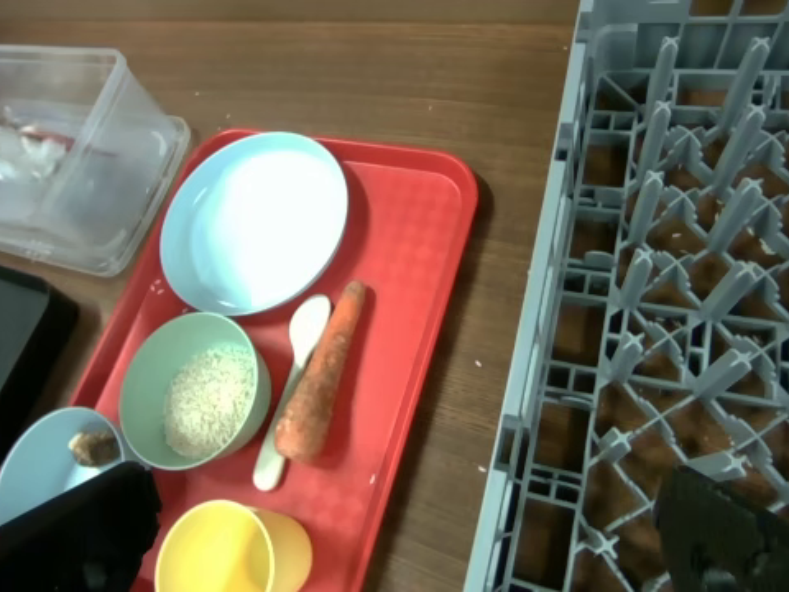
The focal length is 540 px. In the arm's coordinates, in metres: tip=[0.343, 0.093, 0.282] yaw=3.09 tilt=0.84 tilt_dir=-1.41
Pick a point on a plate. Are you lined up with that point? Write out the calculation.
Plate: pixel (257, 212)
Going straight down, the gripper lands at: (489, 506)
Error right in the image ~ -0.210 m
Error up in the image ~ 0.254 m
Image right, in the arm's axes = (cos(yaw), sin(yaw)) = (cos(3.09), sin(3.09)) = (-0.999, 0.052)
Image up, in the arm's axes = (-sin(yaw), cos(yaw)) = (-0.052, -0.999)
Move = error right * image right + error up * image up = -0.210 * (-0.999, 0.052) + 0.254 * (-0.052, -0.999) = (0.197, -0.265) m
New position = tip + move = (0.343, 0.093) + (0.197, -0.265) = (0.540, -0.172) m
Length of the move = sqrt(0.197**2 + (-0.265)**2) = 0.330 m
Lined up (within 0.02 m)? 0.330 >= 0.02, so no
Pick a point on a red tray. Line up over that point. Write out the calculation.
Red tray: pixel (411, 186)
Going straight down, the gripper lands at: (489, 506)
Error right in the image ~ -0.063 m
Error up in the image ~ 0.261 m
Image right, in the arm's axes = (cos(yaw), sin(yaw)) = (cos(3.09), sin(3.09)) = (-0.999, 0.052)
Image up, in the arm's axes = (-sin(yaw), cos(yaw)) = (-0.052, -0.999)
Move = error right * image right + error up * image up = -0.063 * (-0.999, 0.052) + 0.261 * (-0.052, -0.999) = (0.049, -0.264) m
New position = tip + move = (0.343, 0.093) + (0.049, -0.264) = (0.392, -0.171) m
Length of the move = sqrt(0.049**2 + (-0.264)**2) = 0.269 m
Lined up before moving (within 0.02 m)? 0.269 >= 0.02, so no
